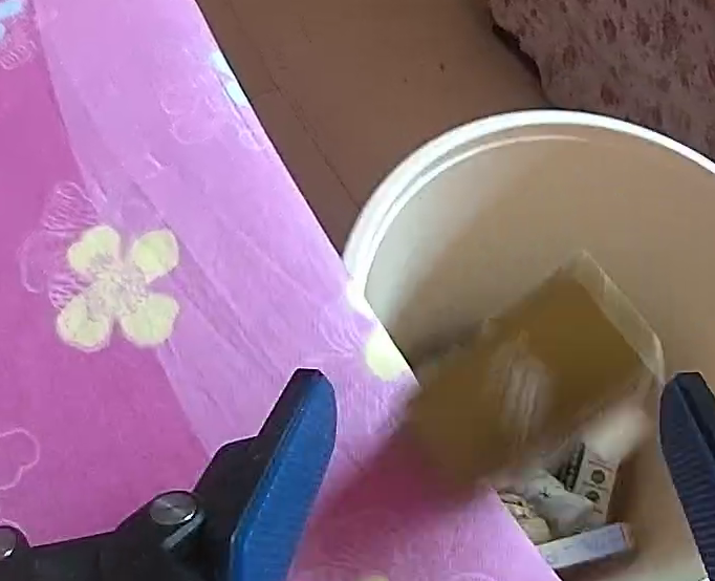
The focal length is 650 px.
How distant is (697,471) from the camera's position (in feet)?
0.296

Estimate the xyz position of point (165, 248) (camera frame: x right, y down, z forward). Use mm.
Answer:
(-54, -11, 175)

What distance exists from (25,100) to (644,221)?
33.9 centimetres

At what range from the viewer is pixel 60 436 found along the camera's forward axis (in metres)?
0.145

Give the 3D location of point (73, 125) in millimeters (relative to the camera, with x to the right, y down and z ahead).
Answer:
(-96, -51, 195)

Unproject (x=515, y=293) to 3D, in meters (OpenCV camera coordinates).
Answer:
(0.114, 0.002, 0.461)

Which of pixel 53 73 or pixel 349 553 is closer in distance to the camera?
pixel 349 553

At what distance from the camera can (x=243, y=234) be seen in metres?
0.180

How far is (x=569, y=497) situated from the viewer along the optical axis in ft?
1.301

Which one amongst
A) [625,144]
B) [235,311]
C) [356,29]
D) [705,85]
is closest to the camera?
[235,311]

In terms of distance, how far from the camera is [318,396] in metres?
0.115

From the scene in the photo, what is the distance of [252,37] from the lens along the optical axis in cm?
88.0

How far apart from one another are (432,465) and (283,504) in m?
0.064

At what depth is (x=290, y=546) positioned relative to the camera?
0.095m

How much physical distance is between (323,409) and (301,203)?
0.087 m

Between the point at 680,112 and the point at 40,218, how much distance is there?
2.070ft

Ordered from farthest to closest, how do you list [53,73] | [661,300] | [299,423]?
1. [661,300]
2. [53,73]
3. [299,423]

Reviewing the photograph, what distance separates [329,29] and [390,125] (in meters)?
0.213

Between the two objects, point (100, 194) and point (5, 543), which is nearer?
point (5, 543)

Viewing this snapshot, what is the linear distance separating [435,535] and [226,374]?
2.48 inches

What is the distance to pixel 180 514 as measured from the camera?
84 mm

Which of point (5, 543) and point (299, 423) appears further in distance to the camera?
point (299, 423)

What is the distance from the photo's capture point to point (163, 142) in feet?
0.636
